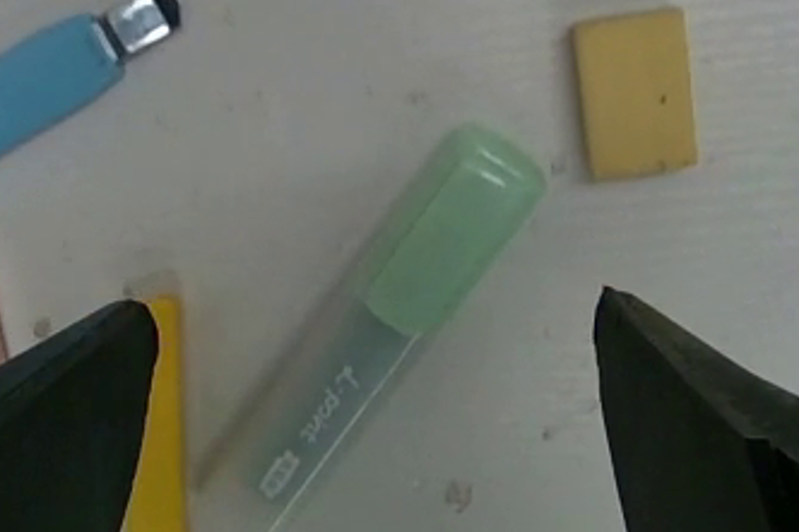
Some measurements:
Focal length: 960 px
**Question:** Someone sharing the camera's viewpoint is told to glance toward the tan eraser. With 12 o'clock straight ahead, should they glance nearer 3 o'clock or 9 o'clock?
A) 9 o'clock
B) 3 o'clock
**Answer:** B) 3 o'clock

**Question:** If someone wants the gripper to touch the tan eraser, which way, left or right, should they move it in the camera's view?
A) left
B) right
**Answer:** B) right

